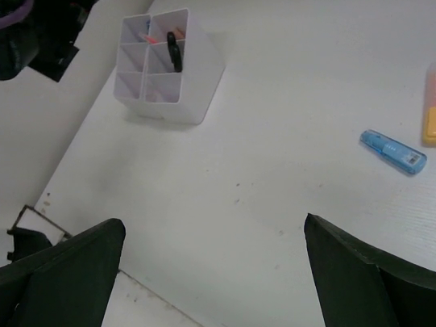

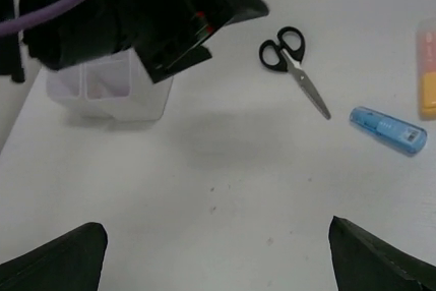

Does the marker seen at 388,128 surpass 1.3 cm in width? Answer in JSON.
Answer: {"estimate": true}
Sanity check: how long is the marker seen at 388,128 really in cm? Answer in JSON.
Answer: {"estimate_cm": 8.7}
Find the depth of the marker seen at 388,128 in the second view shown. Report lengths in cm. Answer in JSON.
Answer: {"estimate_cm": 41.6}
